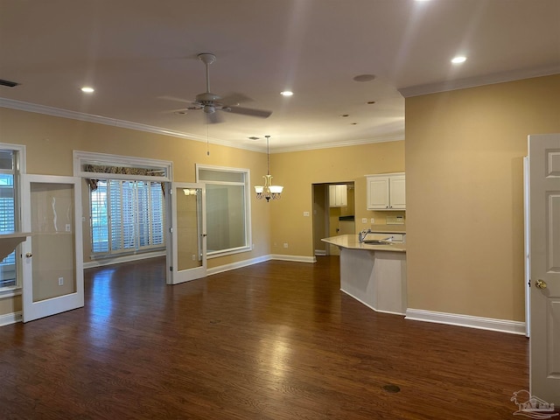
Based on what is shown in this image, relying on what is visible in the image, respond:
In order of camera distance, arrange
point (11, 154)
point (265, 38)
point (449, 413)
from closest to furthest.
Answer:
point (449, 413) < point (265, 38) < point (11, 154)

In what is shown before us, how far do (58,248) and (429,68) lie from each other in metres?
5.52

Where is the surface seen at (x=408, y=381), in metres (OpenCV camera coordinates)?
(1.09, 1.46, 3.18)

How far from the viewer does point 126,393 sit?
308cm

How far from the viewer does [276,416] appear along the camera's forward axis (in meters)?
2.69

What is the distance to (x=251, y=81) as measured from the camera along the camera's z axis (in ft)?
14.4

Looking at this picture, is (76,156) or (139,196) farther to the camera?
(139,196)

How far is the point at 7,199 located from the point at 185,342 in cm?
320

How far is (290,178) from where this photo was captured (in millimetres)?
9805

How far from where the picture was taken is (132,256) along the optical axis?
10820 millimetres

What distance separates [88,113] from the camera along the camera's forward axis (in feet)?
18.8

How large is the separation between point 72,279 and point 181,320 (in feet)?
6.52

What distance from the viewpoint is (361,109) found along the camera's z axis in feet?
19.2

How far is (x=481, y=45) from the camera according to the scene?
11.4 ft

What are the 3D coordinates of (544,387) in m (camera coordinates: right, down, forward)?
(1.95, 1.31, 2.75)

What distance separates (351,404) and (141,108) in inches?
188

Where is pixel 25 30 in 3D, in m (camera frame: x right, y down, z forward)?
(-2.04, -1.44, 3.00)

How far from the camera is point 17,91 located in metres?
4.53

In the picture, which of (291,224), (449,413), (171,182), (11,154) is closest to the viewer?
(449,413)

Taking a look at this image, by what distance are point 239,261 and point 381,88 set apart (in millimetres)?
5615

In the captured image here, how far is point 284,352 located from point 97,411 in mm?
1764

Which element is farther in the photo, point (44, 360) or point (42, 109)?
point (42, 109)
